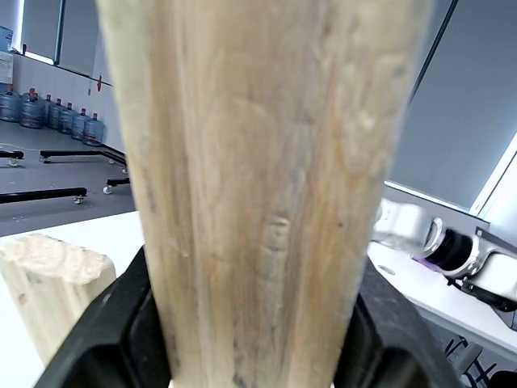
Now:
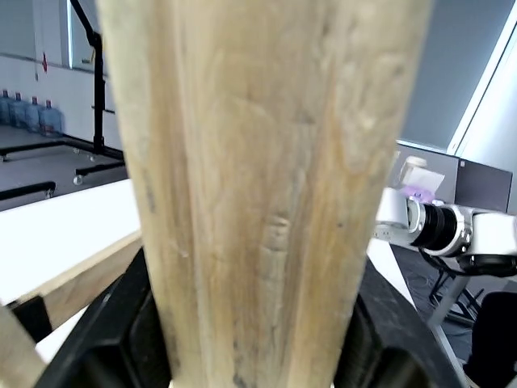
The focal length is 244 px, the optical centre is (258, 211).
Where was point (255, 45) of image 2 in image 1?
moved
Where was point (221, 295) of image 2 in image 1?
moved
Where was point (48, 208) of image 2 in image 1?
[83, 229]
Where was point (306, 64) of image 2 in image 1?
moved
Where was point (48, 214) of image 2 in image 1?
[82, 236]
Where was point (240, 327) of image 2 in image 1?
moved
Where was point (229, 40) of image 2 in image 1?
moved
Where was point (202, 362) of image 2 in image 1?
moved
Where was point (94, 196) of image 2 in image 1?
[123, 221]
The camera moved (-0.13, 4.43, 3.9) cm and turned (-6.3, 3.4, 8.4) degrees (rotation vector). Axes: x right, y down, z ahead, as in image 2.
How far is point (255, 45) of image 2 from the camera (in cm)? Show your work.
Match in image 1: it moved, so can't triangulate
Depth by eye ≈ 3.7 cm
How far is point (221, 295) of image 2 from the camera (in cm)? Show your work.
Match in image 1: it moved, so can't triangulate
Depth by eye ≈ 5.6 cm
